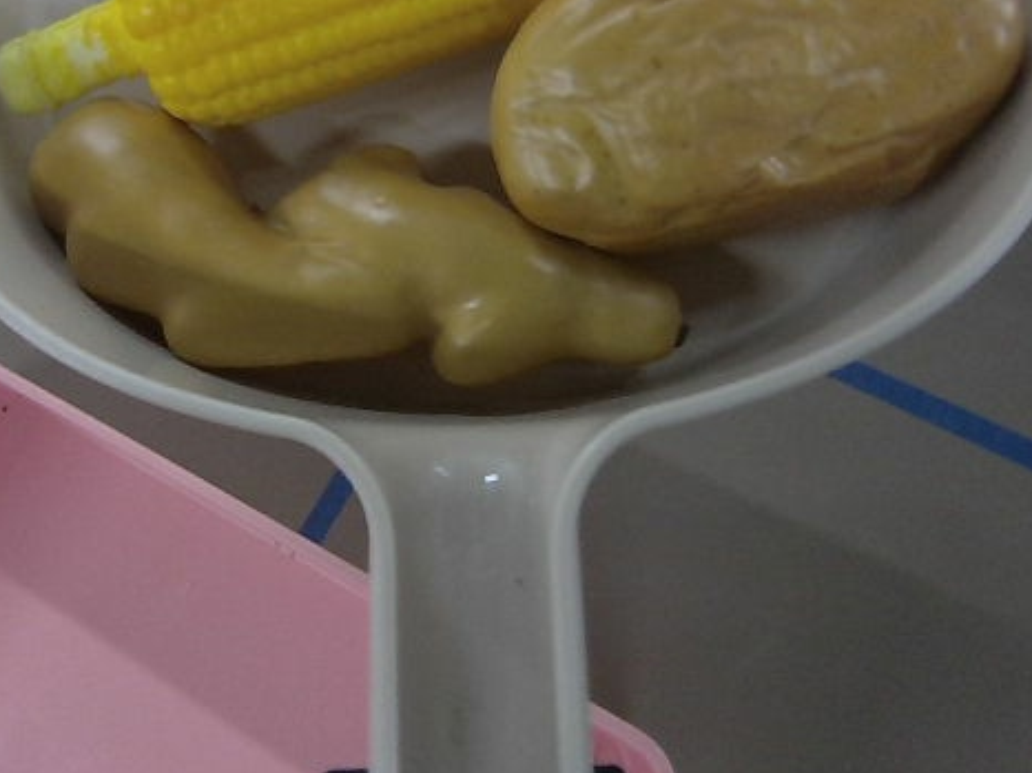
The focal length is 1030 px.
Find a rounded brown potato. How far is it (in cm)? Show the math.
Location: (756, 69)
Edge pixels: (492, 130), (1019, 9)
Span in the image = √((1019 - 492)² + (130 - 9)²) = 541 px
True span ≈ 8.3 cm
Distance from the camera = focal length × true span / span in the image = 1030 × 8.3 / 541 = 15.8 cm
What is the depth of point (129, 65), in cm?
18.1
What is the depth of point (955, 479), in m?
0.351
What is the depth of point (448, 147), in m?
0.191
